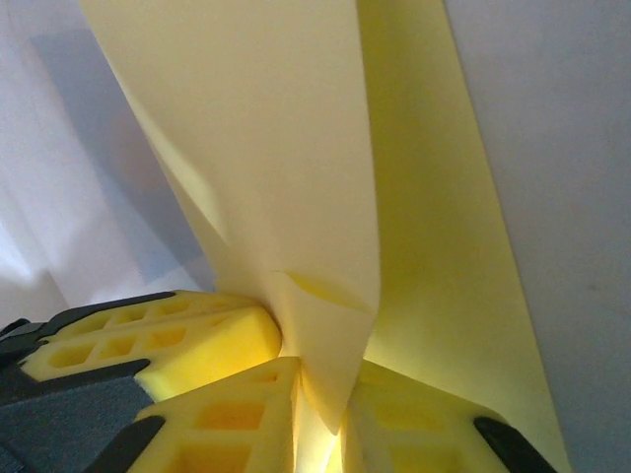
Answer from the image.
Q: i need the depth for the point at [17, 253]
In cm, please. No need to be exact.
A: Its depth is about 56 cm.
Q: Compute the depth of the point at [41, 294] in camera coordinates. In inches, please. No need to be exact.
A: The camera is 23 in from the point at [41, 294].
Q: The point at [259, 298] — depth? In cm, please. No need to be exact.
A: 12 cm, roughly.
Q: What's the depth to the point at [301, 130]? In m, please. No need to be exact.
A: Estimated at 0.08 m.
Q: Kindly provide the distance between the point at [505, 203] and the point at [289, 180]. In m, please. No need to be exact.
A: Best guess: 0.05 m.
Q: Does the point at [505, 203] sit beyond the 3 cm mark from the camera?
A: Yes.
